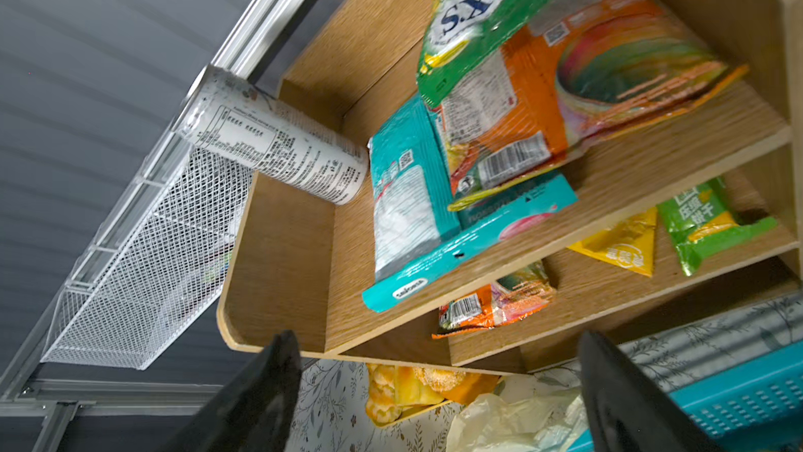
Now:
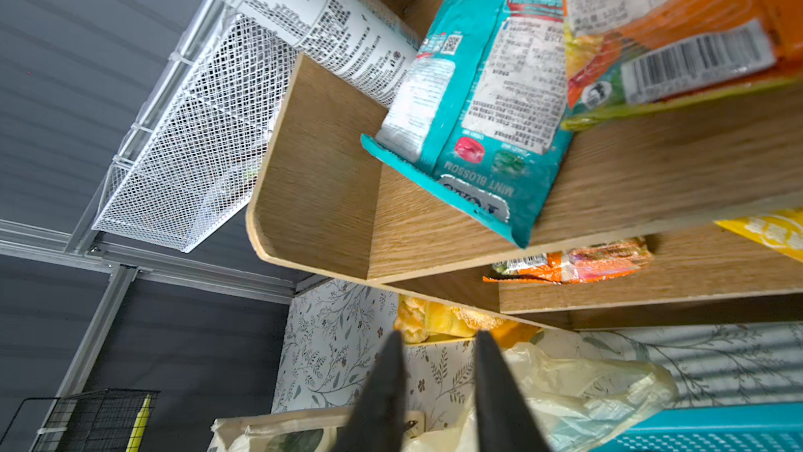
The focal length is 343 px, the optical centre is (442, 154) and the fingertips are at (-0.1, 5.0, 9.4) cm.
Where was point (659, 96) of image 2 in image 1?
[499, 182]
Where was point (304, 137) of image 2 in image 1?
[262, 238]
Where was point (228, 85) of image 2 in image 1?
[188, 201]
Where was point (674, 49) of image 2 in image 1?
[503, 151]
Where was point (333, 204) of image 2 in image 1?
[290, 291]
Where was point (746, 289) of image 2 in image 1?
[618, 303]
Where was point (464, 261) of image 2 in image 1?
[399, 318]
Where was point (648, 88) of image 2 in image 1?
[493, 177]
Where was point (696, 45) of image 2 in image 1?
[513, 148]
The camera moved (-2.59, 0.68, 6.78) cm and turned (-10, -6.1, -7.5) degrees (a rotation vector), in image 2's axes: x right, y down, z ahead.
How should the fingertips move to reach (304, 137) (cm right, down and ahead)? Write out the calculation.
Match in image 1: (262, 238)
Lens distortion: small, but non-square pixels can throw off triangulation
Depth ≈ 21.6 cm
Right of the camera = (x - centre x) · depth / focal length = (304 - 442) · 21.6 / 343 = -8.7 cm
Down from the camera = (y - centre y) · depth / focal length = (137 - 154) · 21.6 / 343 = -1.1 cm
Offset = (right, down, depth) - fingertips = (-8.7, -1.1, 21.6) - (-0.1, 5.0, 9.4) = (-8.6, -6.1, 12.2) cm
Is that point where the fingertips would close? no
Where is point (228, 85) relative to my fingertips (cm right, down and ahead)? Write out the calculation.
Match in image 1: (188, 201)
Lens distortion: small, but non-square pixels can throw off triangulation
Depth ≈ 25.2 cm
Right of the camera ≈ -15.7 cm
Down from the camera ≈ -4.7 cm
Offset = (right, down, depth) - fingertips = (-15.7, -4.7, 25.2) - (-0.1, 5.0, 9.4) = (-15.6, -9.7, 15.8) cm
Is that point where the fingertips would close? no
